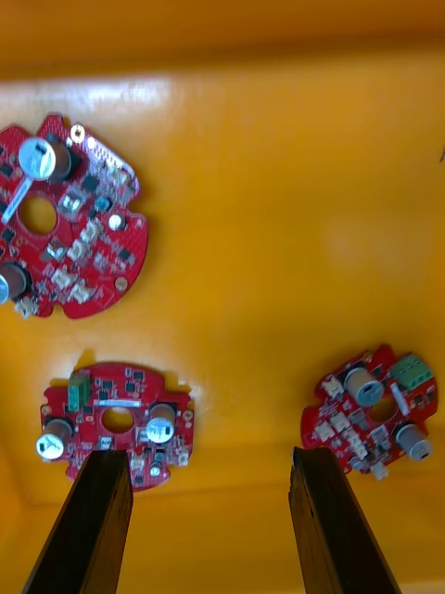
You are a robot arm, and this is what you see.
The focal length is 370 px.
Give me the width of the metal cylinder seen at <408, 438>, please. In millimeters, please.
For the metal cylinder seen at <408, 438>, the width is 15 millimeters.
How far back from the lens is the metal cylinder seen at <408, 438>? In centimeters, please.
Looking through the camera, the metal cylinder seen at <408, 438> is about 22.2 centimeters away.
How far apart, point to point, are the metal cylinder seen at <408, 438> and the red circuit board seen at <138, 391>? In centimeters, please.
The segment joining the metal cylinder seen at <408, 438> and the red circuit board seen at <138, 391> has a length of 16.7 centimeters.
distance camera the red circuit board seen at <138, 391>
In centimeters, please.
The estimated depth of the red circuit board seen at <138, 391> from the camera is 21.4 centimeters.
